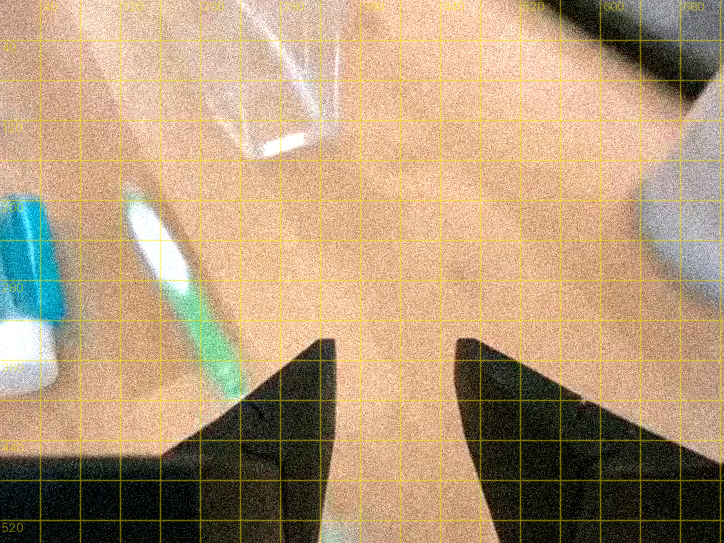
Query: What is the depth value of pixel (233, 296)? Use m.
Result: 0.209 m
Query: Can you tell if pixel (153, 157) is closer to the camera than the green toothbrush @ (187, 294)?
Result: No
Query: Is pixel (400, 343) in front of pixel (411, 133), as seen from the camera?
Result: Yes
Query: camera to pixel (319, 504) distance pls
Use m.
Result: 0.084 m
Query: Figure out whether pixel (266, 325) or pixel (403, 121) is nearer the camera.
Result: Pixel (266, 325)
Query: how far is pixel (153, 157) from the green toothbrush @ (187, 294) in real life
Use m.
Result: 0.091 m
